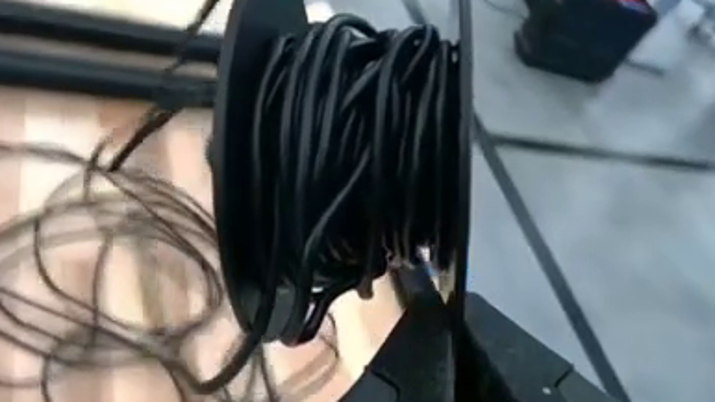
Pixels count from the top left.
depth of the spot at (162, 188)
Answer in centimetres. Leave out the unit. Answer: 40.0
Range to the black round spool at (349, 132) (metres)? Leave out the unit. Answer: 0.107
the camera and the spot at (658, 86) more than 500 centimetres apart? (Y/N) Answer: N
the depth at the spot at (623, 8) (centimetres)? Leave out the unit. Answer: 244.4
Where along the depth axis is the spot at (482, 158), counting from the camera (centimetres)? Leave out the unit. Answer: 200.8
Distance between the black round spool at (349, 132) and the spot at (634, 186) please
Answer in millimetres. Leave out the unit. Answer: 2443
